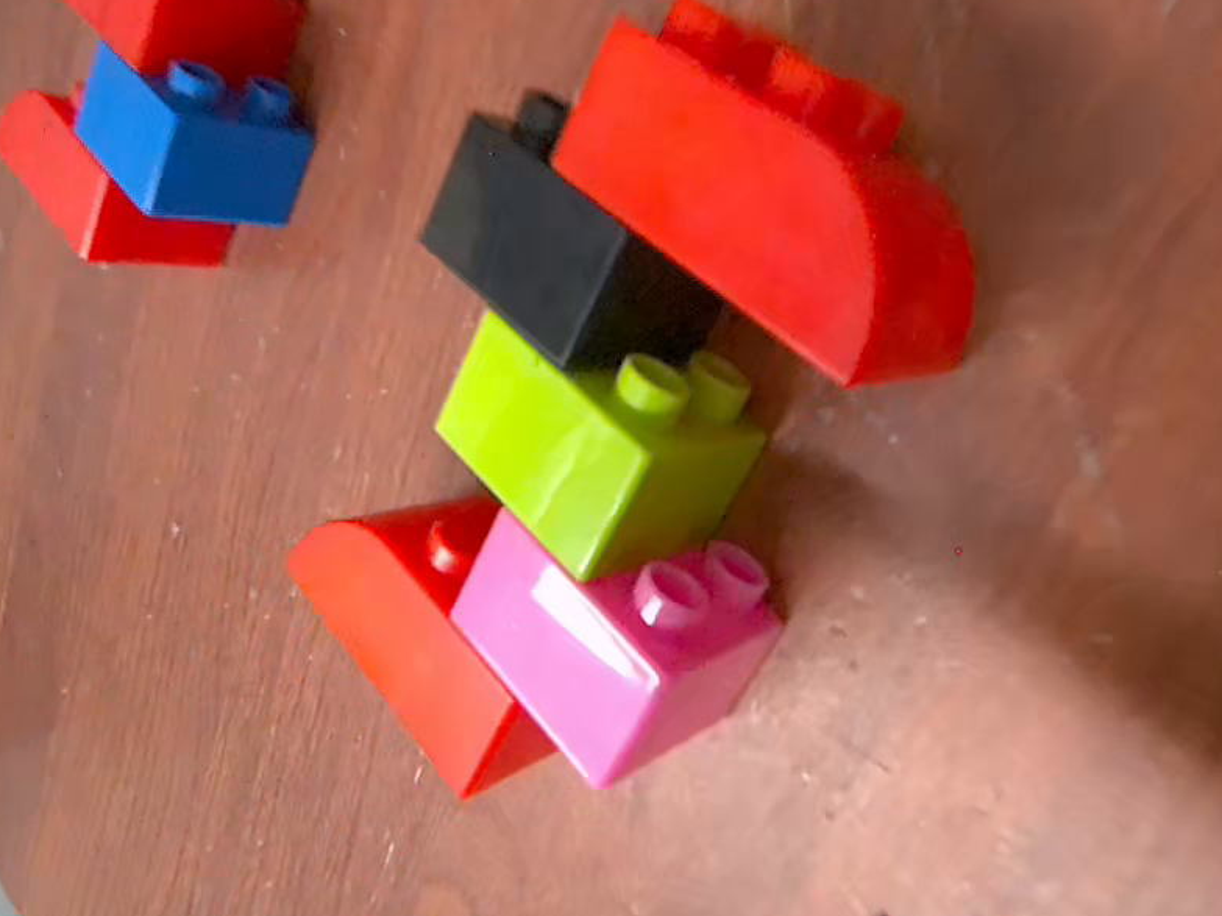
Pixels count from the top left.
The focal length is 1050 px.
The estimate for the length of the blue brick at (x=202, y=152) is 4 cm.
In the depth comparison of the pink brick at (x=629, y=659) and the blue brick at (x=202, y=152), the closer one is the pink brick.
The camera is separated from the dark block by 14 cm.
